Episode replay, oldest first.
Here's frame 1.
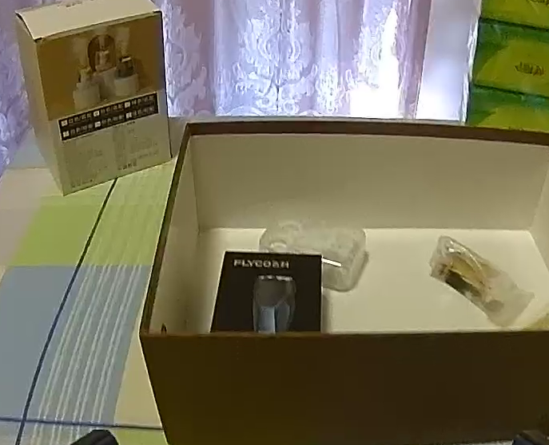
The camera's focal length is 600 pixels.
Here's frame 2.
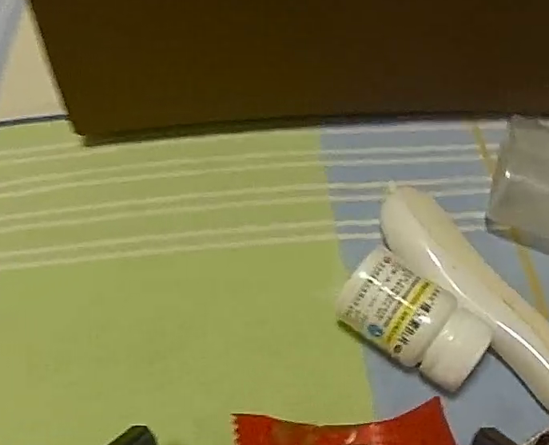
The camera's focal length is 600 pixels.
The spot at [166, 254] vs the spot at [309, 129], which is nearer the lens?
It looks like the spot at [166, 254] is nearer.

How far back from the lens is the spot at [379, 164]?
Roughly 23.9 cm.

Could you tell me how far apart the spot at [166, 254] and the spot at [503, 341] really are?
Just about 12.1 cm.

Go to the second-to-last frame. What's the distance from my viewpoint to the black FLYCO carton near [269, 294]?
It's about 44.5 cm away.

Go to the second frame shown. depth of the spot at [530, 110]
It's 24.9 cm away.

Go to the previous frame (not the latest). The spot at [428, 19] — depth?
The depth is 144.8 cm.

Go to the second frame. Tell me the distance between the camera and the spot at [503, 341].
It's about 18.1 cm away.

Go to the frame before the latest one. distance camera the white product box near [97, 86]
57.6 cm from the camera.

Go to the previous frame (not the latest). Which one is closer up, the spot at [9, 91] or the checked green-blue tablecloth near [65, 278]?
The checked green-blue tablecloth near [65, 278] is the nearer one.

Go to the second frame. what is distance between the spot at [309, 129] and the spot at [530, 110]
About 10.1 cm.

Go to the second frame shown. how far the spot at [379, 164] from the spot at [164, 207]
About 8.7 cm, straight-line.

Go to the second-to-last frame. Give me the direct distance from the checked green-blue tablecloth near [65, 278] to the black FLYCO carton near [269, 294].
Close to 20.5 cm.

